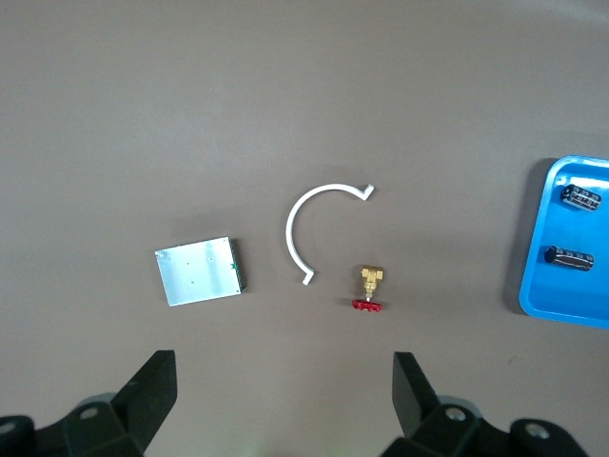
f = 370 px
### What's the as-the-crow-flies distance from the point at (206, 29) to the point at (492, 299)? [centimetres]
66.1

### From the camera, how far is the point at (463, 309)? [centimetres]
63.7

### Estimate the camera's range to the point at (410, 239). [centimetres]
62.6

